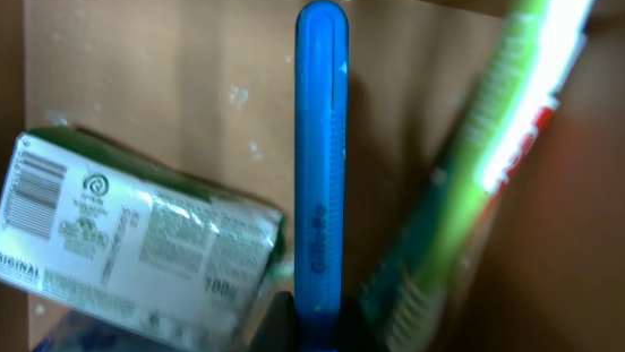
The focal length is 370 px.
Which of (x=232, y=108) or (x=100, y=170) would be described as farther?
(x=232, y=108)

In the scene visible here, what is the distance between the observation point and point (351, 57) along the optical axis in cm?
13.1

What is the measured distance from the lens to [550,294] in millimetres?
108

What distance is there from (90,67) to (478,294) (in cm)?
17.4

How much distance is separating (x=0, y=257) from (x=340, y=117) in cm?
12.2

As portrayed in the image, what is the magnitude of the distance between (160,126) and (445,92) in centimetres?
10.7

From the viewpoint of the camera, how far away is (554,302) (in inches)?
4.16

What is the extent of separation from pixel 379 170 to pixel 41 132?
11.5cm

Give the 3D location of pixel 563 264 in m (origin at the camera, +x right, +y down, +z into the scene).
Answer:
(0.074, 0.026, 0.105)

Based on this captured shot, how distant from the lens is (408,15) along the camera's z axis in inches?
5.00

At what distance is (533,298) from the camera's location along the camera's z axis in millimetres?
116

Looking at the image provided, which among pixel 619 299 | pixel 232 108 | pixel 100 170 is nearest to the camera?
pixel 619 299

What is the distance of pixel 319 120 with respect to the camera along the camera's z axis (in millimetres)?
71

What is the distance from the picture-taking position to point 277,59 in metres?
0.134

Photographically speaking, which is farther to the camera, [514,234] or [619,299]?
[514,234]

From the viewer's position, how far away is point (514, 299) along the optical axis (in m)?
0.126

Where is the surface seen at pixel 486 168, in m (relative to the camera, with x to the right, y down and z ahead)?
(0.041, -0.002, 0.085)

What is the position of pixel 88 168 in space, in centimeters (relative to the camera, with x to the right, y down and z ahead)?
(-7.0, -0.2, 11.6)

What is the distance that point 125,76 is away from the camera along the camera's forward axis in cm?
13.8

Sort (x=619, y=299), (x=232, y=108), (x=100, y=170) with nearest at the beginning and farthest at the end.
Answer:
(x=619, y=299)
(x=100, y=170)
(x=232, y=108)

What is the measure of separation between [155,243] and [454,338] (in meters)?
0.128

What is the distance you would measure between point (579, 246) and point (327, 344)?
0.076 m

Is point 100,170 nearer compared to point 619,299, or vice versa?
point 619,299
